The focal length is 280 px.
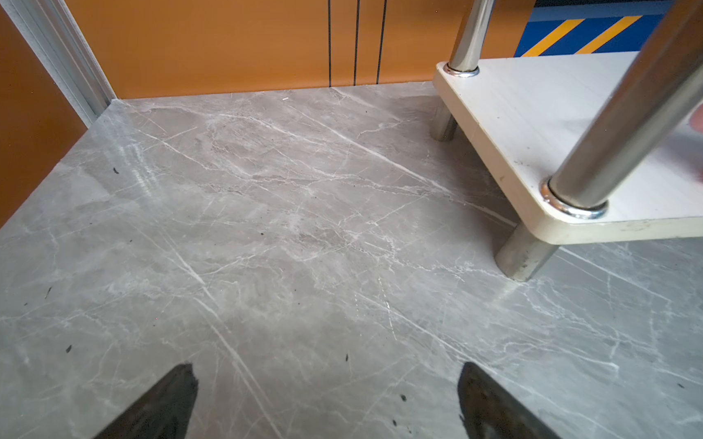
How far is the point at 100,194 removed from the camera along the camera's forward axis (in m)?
0.237

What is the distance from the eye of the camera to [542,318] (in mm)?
185

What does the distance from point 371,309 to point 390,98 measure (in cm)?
28.0

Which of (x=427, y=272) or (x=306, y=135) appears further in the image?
(x=306, y=135)

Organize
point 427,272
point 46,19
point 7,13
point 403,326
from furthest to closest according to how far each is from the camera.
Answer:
point 46,19 → point 7,13 → point 427,272 → point 403,326

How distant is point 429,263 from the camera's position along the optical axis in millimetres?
207

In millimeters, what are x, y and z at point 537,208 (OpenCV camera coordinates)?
(97, -5, 156)

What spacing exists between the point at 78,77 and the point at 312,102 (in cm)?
31.2

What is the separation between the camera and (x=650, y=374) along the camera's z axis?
168mm

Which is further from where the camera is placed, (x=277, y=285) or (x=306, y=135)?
(x=306, y=135)

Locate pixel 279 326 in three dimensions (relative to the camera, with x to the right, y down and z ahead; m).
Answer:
(-0.047, 0.064, 0.171)

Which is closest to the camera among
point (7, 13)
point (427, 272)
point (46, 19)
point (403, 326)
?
point (403, 326)

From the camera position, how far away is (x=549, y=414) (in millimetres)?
152

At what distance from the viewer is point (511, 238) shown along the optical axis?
194 millimetres

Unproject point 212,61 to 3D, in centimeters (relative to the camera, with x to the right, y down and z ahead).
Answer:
(-19.8, -21.0, 37.5)

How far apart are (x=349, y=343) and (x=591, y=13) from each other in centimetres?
53.7

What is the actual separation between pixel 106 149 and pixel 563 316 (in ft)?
1.434

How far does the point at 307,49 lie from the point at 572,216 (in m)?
0.368

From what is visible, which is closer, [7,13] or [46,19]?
[7,13]

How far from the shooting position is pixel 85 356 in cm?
15.1

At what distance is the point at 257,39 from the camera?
14.42 inches

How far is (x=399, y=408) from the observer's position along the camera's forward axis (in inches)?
5.82

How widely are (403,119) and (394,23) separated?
14.6 centimetres
